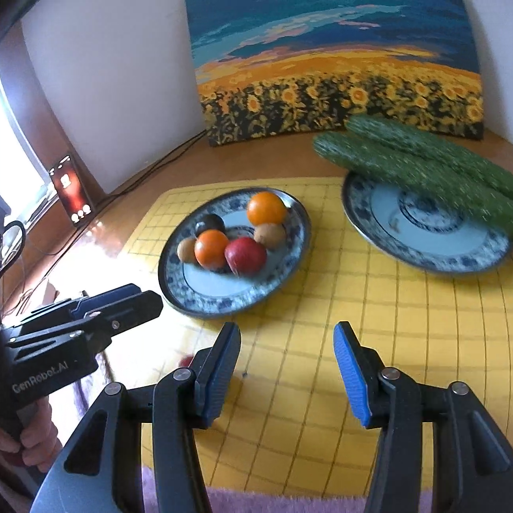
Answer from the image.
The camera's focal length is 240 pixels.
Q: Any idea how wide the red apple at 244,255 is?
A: approx. 1.2 in
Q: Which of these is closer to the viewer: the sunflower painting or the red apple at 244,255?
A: the red apple
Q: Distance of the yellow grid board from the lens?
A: approx. 4.8 in
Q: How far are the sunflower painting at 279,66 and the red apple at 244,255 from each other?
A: approx. 13.0 in
